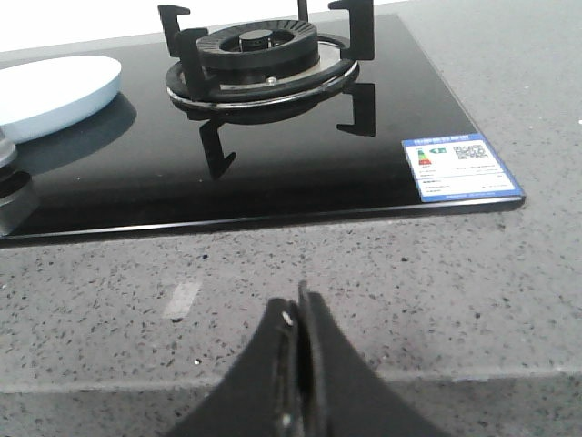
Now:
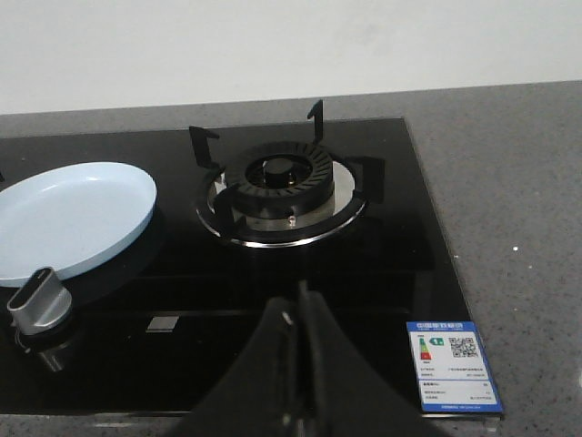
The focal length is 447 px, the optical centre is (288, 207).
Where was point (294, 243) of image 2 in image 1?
[274, 100]
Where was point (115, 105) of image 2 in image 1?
[91, 36]
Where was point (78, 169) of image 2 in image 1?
[42, 67]
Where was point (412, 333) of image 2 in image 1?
[408, 148]
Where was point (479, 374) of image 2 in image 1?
[491, 169]
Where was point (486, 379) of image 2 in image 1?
[499, 171]
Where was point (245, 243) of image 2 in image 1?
[219, 105]
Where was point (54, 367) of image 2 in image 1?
out of view
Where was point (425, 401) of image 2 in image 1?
[425, 195]
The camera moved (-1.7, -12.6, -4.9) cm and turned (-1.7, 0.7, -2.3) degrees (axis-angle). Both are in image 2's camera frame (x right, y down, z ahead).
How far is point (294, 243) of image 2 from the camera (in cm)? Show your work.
In image 1: (274, 100)
Lens distortion: small
Corrected for the turn = (274, 100) rotated by (1.7, -0.7, 2.3) degrees = (273, 85)
Disparity in y = 85 - 243 = -158 px
Pixels from centre = 85 - 207 = -122 px
Depth = (focal length * move down - pixels from centre * move ahead) / disparity = (447 * (-12.6) - (-122) * (-4.9)) / (-158) = (-5632.2 - 597.8) / (-158) = -6230 / (-158) = 39.4 cm
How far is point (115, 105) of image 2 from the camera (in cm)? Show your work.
In image 1: (91, 36)
Lens distortion: small
Corrected for the turn = (91, 36) rotated by (1.7, -0.7, 2.3) degrees = (89, 12)
Disparity in y = 12 - 105 = -93 px
Pixels from centre = 12 - 207 = -195 px
Depth = (focal length * move down - pixels from centre * move ahead) / disparity = (447 * (-12.6) - (-195) * (-4.9)) / (-93) = (-5632.2 - 955.5) / (-93) = -6587.7 / (-93) = 70.8 cm
